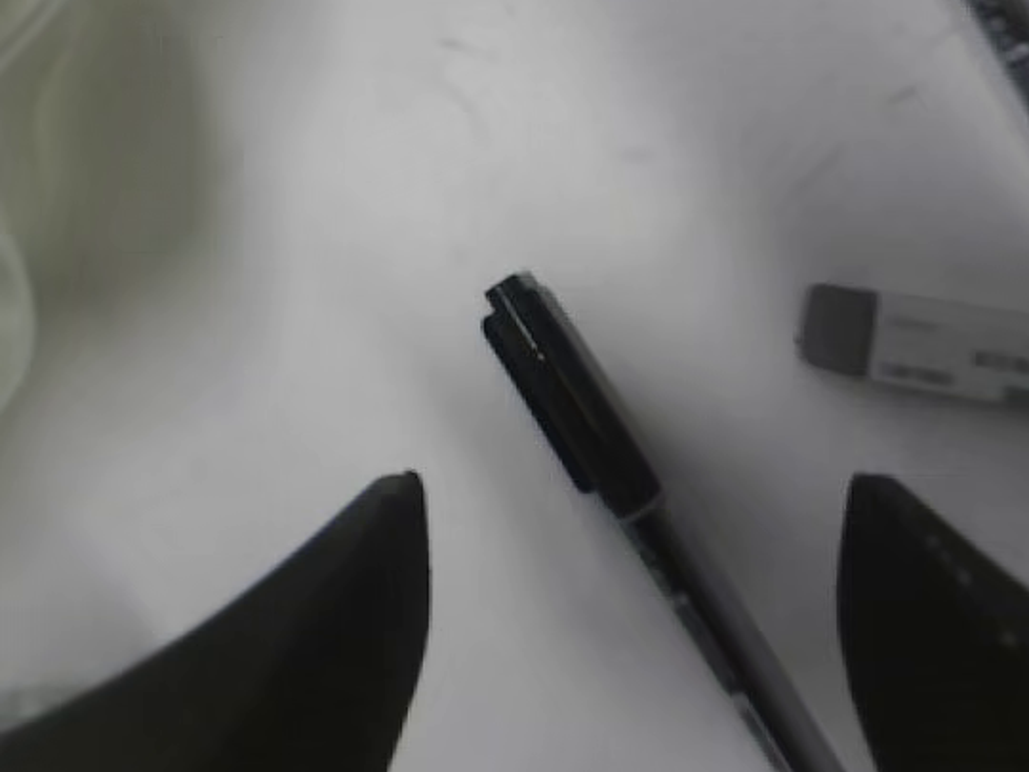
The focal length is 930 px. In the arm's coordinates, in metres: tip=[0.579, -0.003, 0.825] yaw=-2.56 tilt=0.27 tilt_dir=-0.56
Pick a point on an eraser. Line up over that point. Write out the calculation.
Eraser: pixel (890, 340)
Where the gripper would land: (660, 440)
Gap right in the image ~ 0.040 m
Gap up in the image ~ 0.022 m
Image right, in the arm's axes = (cos(yaw), sin(yaw)) = (cos(-2.56), sin(-2.56)) = (-0.836, -0.549)
Image up, in the arm's axes = (-sin(yaw), cos(yaw)) = (0.549, -0.836)
Move = gap right * image right + gap up * image up = 0.040 * (-0.836, -0.549) + 0.022 * (0.549, -0.836) = (-0.021, -0.040) m
Target = tip + move = (0.579, -0.003) + (-0.021, -0.040) = (0.558, -0.043) m
Distance to move = sqrt((-0.021)**2 + (-0.040)**2) = 0.045 m
Lined up to begin with (within 0.02 m)? 0.045 >= 0.02, so no
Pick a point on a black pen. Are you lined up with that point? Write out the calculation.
Black pen: pixel (547, 363)
Where the gripper would land: (660, 440)
Gap right in the image ~ -0.021 m
Gap up in the image ~ 0.016 m
Image right, in the arm's axes = (cos(yaw), sin(yaw)) = (cos(-2.56), sin(-2.56)) = (-0.836, -0.549)
Image up, in the arm's axes = (-sin(yaw), cos(yaw)) = (0.549, -0.836)
Move = gap right * image right + gap up * image up = -0.021 * (-0.836, -0.549) + 0.016 * (0.549, -0.836) = (0.026, -0.002) m
Target = tip + move = (0.579, -0.003) + (0.026, -0.002) = (0.605, -0.005) m
Distance to move = sqrt(0.026**2 + (-0.002)**2) = 0.026 m
Lined up (within 0.02 m)? 0.026 >= 0.02, so no
